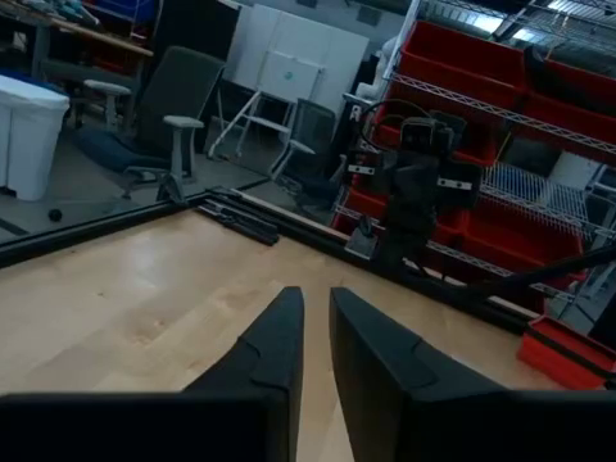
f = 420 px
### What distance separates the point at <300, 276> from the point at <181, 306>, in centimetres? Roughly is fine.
roughly 23 centimetres

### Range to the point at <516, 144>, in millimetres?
roughly 2200 millimetres

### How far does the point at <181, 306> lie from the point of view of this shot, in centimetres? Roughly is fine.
roughly 44 centimetres

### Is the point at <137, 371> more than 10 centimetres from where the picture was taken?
yes

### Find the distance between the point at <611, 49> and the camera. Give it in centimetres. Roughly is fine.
roughly 190 centimetres

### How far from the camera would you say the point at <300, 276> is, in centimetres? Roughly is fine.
roughly 63 centimetres

